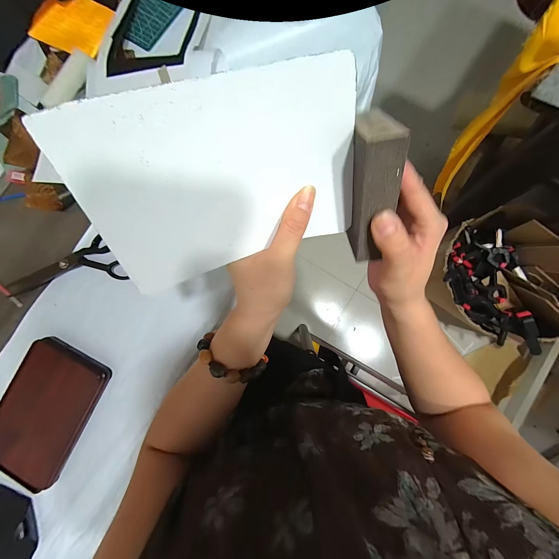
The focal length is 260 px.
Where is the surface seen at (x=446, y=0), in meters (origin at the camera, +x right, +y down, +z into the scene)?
(0.810, -1.356, 1.245)

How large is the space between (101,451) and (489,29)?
82.50 inches

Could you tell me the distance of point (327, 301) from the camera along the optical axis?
1106 millimetres

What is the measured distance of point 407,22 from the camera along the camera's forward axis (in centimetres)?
136.0

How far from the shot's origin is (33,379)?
39.3 centimetres

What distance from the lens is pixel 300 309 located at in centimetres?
114.1

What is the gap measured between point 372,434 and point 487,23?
6.198 ft

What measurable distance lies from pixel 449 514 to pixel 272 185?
259 mm

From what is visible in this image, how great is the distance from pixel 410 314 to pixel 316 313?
2.872ft

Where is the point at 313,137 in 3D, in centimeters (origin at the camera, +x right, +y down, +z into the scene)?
(2.4, -9.8, 17.7)

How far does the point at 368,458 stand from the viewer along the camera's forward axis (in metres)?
0.221

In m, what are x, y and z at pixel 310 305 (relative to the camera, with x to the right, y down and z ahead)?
(0.136, 0.114, 1.130)

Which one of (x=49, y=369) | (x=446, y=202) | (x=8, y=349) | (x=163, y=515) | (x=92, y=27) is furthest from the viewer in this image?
(x=446, y=202)

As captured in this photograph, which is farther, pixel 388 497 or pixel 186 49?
pixel 186 49

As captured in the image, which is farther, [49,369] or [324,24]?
[324,24]

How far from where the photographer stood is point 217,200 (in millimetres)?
176

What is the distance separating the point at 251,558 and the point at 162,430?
16.2cm

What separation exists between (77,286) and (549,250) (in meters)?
1.124

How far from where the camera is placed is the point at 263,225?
0.207 metres

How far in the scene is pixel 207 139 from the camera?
0.498 ft

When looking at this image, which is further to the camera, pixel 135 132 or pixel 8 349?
pixel 8 349

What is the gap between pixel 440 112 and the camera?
1.065 meters

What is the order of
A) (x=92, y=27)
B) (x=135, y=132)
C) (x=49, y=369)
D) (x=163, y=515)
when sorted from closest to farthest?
(x=135, y=132) → (x=163, y=515) → (x=49, y=369) → (x=92, y=27)
